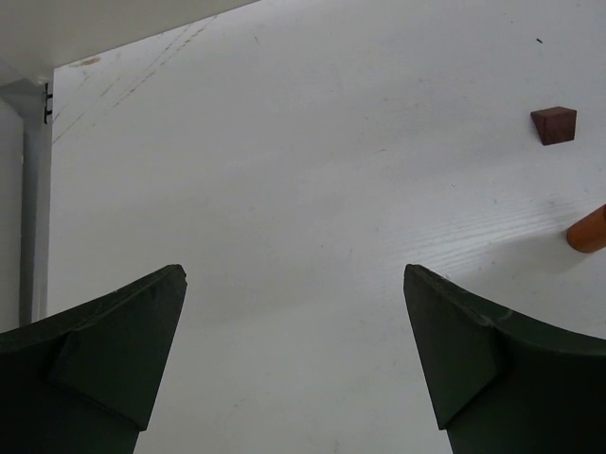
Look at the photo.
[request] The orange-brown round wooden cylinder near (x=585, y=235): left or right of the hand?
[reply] My answer: right.
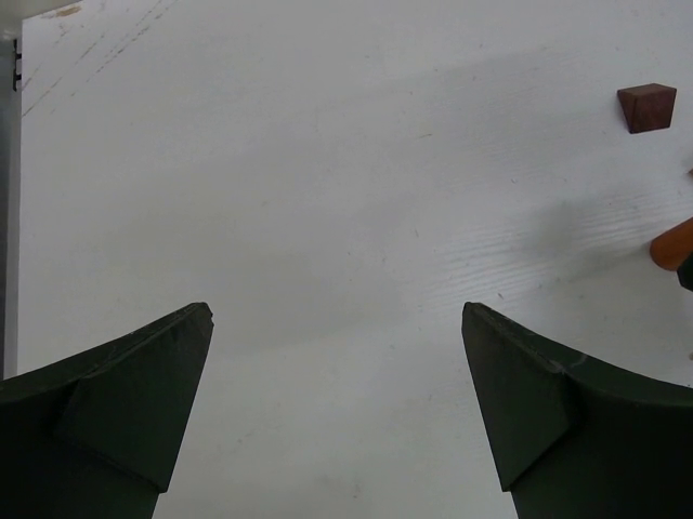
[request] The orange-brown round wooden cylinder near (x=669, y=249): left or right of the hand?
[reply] My answer: right.
